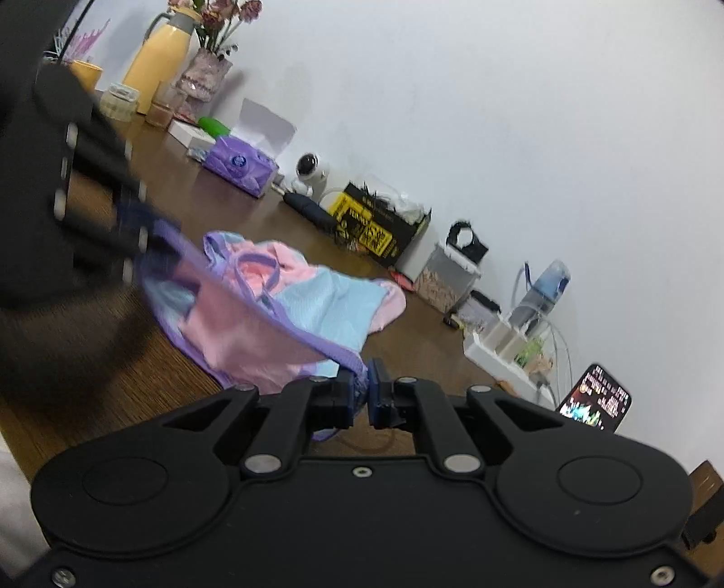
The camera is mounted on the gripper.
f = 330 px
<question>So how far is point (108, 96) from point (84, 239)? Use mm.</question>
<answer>about 671 mm</answer>
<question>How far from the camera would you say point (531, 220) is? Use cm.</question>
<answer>about 70.7 cm</answer>
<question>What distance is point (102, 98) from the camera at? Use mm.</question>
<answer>about 477 mm</answer>
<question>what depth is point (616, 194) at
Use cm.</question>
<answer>about 62.6 cm</answer>
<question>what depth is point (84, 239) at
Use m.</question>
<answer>about 0.109 m</answer>
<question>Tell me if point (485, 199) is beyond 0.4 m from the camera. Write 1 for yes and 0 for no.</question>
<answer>1</answer>
